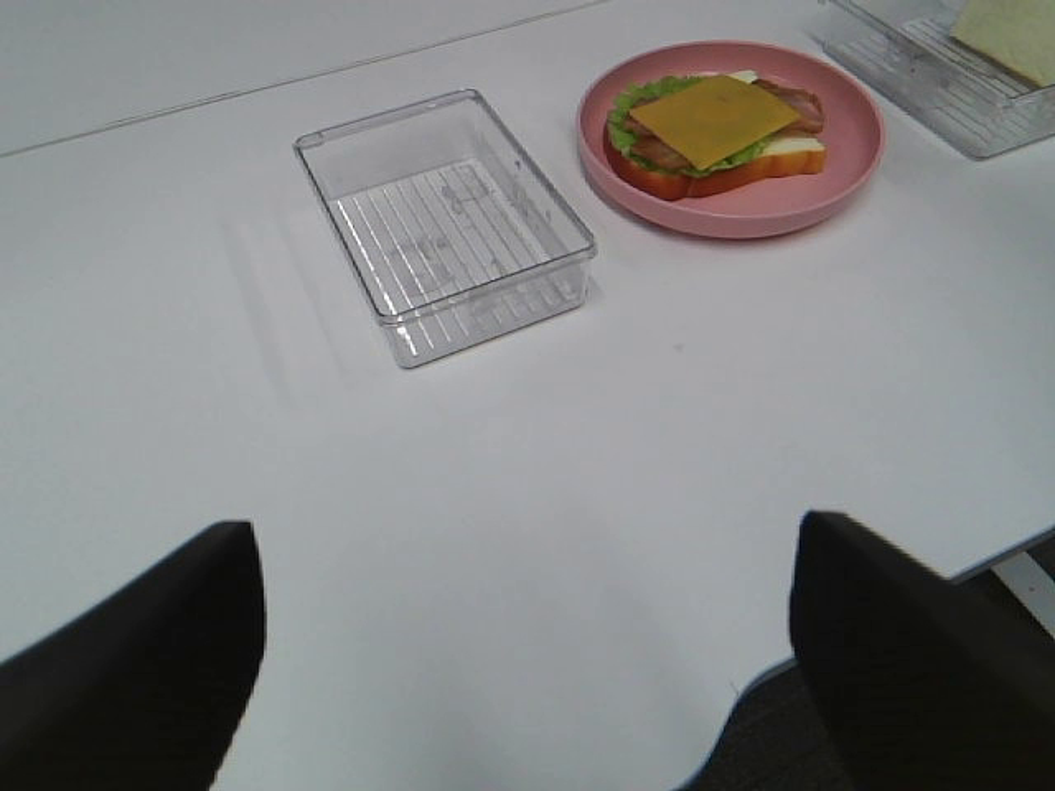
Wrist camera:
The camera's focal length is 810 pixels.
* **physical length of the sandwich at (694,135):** 15.0 centimetres
